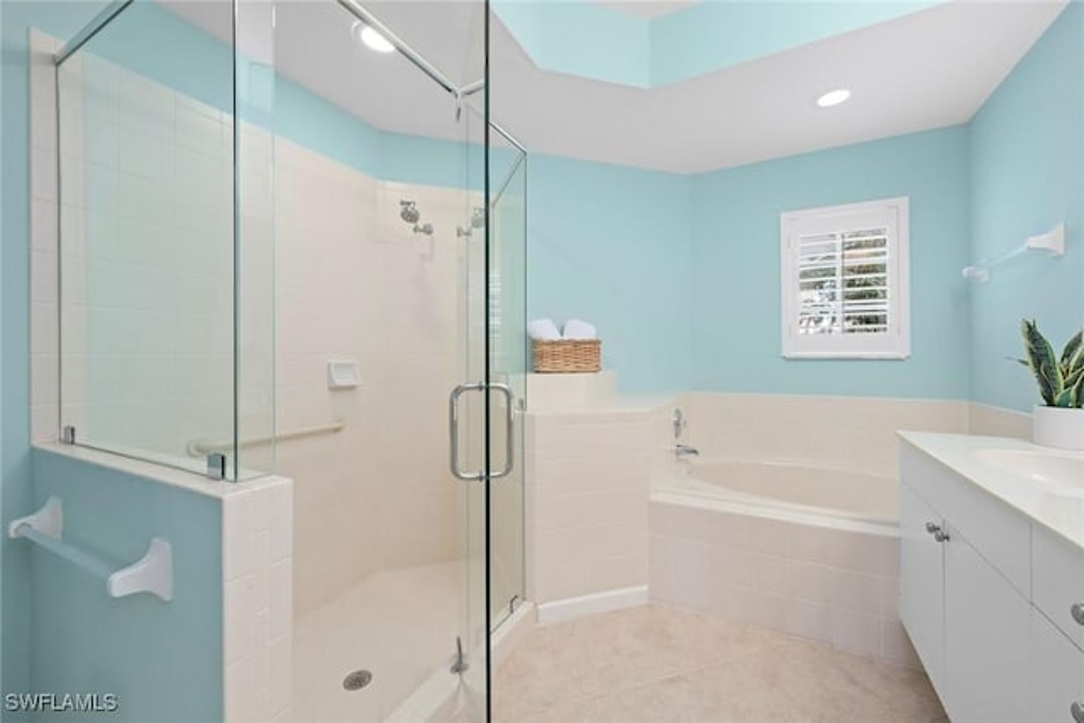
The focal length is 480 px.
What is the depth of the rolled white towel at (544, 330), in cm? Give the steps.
Opposite edges: (526, 330), (559, 330)
Actual span ≈ 17.3 cm
Apparent span = 559 - 526 = 33 px
Distance = focal length · actual span / apparent span = 480 · 17.3 / 33 = 251.6 cm
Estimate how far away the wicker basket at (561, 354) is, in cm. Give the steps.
Opposite edges: (530, 356), (601, 355)
Actual span ≈ 36.2 cm
Apparent span = √((601 - 530)² + (356 - 355)²) = 71 px
Distance = focal length · actual span / apparent span = 480 · 36.2 / 71 = 244.7 cm
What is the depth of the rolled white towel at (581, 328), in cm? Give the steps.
Opposite edges: (561, 329), (597, 331)
Actual span ≈ 19.0 cm
Apparent span = √((597 - 561)² + (331 - 329)²) = 36 px
Distance = focal length · actual span / apparent span = 480 · 19.0 / 36 = 253.3 cm
